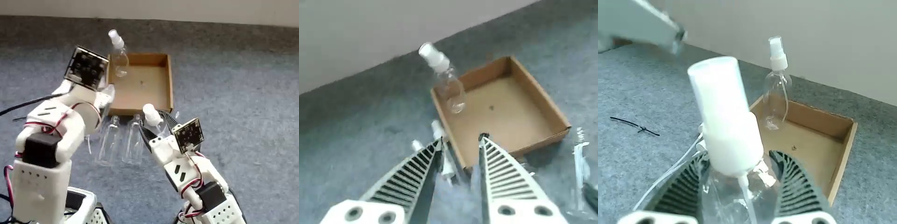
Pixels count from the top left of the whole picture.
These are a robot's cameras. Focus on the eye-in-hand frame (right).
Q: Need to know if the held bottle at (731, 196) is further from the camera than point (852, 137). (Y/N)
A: N
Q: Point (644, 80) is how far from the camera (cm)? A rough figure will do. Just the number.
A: 47
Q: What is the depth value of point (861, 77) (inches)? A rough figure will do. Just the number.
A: 17
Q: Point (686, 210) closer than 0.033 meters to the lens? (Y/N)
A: N
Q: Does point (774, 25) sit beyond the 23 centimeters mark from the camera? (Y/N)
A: Y
